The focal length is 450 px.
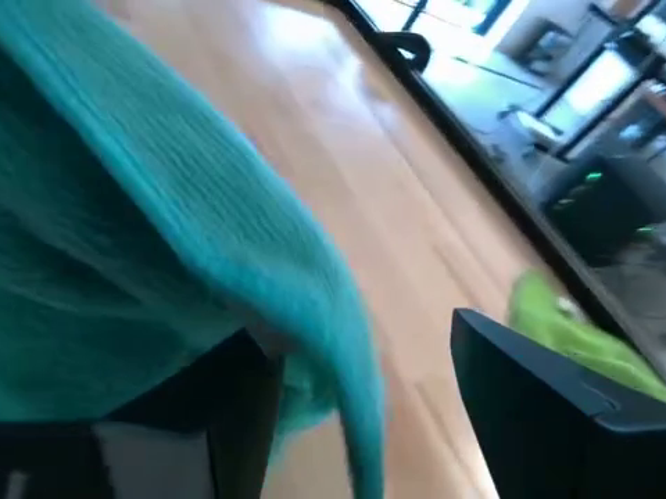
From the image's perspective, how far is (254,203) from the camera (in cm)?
7.1

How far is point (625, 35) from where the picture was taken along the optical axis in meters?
3.02

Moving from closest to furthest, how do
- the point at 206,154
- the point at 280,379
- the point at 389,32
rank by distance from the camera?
the point at 206,154, the point at 280,379, the point at 389,32

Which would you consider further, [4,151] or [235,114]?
[235,114]

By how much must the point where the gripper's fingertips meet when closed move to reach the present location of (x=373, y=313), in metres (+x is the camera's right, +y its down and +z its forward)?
(0.014, 0.019, 0.158)

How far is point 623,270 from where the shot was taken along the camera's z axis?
2947 mm

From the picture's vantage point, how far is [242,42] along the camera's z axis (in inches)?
16.31

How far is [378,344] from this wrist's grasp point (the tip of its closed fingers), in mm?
148

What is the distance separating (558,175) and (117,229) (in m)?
3.58

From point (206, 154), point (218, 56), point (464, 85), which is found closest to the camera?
point (206, 154)

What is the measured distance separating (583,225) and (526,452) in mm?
3172

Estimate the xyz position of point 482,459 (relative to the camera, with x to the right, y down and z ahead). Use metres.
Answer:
(0.077, 0.109, 0.234)

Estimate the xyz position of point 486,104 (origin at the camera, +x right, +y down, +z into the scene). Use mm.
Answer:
(1261, -1195, 3732)

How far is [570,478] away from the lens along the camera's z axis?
0.207ft

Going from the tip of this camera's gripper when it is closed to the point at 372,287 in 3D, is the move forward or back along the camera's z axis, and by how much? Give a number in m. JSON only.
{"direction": "forward", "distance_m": 0.172}

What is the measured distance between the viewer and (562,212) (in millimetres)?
2932

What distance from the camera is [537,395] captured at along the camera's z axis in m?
0.07

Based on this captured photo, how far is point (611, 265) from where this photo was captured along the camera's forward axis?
9.458 feet

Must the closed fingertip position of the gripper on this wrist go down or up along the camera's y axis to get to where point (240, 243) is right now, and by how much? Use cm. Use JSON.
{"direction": "up", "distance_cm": 2.0}

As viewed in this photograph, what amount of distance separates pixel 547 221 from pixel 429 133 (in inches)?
5.95

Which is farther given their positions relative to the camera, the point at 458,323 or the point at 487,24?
the point at 487,24

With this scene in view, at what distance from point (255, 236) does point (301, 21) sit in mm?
528

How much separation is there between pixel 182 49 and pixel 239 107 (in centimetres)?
7.1

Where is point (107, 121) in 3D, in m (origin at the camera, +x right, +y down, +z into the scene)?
(-0.032, -0.018, 0.064)

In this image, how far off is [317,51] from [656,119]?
333.5 cm

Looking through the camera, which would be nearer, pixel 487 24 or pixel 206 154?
pixel 206 154

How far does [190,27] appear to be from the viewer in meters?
0.38
